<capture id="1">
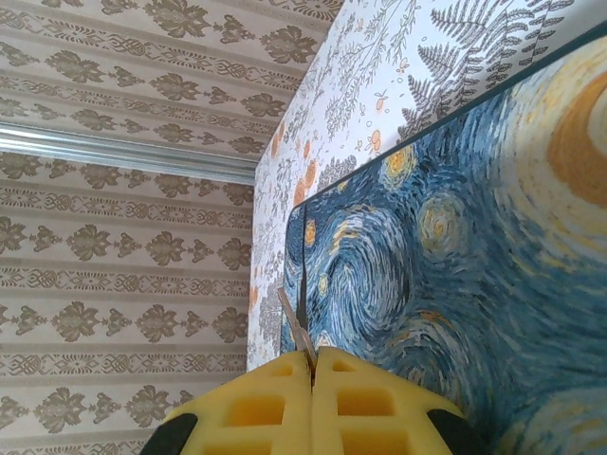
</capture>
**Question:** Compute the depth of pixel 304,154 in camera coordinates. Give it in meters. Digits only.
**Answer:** 0.435

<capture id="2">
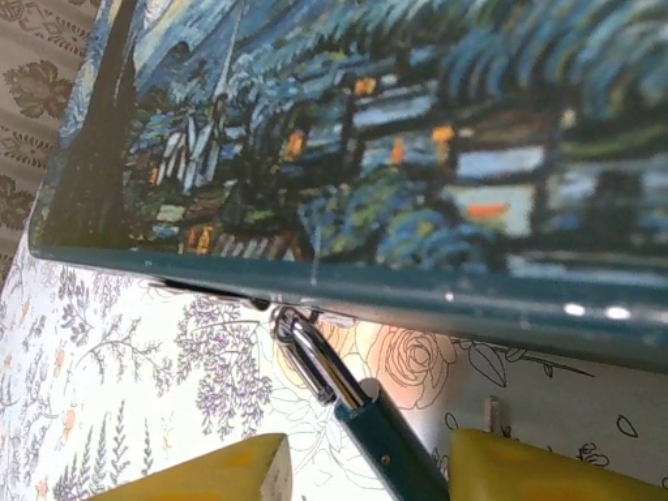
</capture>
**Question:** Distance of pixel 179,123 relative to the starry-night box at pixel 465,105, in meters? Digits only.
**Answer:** 0.053

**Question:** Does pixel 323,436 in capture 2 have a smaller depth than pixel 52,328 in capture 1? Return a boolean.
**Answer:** true

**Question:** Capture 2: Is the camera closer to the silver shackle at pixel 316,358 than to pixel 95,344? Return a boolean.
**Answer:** true

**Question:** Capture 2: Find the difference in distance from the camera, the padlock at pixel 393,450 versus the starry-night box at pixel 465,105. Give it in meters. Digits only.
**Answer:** 0.054

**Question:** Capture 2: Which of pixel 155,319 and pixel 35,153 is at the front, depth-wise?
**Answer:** pixel 155,319

